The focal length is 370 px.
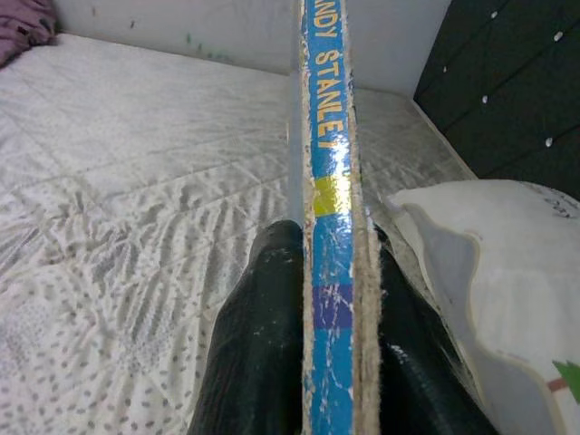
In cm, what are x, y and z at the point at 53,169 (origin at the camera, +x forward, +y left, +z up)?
(65.2, 43.0, 9.0)

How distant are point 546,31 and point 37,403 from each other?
107.3 cm

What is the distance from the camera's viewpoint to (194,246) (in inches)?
22.53

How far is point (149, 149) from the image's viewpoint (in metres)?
0.756

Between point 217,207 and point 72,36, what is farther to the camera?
point 72,36

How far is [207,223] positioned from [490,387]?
0.461 meters

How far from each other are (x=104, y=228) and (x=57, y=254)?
7.4 cm

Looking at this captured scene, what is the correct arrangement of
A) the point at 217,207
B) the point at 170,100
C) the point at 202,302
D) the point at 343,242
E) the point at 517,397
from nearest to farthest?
the point at 343,242, the point at 517,397, the point at 202,302, the point at 217,207, the point at 170,100

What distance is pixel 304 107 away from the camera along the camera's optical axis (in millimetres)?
76

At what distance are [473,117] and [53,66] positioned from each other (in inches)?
44.72

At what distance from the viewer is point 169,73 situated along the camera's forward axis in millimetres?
1087

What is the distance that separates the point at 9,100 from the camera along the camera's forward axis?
0.802 m

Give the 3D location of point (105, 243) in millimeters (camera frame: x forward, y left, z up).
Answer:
(542, 278, -36)

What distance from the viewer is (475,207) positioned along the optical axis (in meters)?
0.582

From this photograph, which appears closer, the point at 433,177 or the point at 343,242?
the point at 343,242

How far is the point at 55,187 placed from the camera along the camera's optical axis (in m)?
0.616

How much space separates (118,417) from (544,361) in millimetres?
447

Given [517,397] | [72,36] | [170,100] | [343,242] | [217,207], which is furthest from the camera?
[72,36]

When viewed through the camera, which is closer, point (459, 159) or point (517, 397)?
point (517, 397)

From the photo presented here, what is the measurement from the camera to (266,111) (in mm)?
1015

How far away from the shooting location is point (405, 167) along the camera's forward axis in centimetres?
91.6

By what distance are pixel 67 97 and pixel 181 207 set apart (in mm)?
487

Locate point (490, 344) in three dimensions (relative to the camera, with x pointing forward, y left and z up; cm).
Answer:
(43.8, -23.6, -15.1)
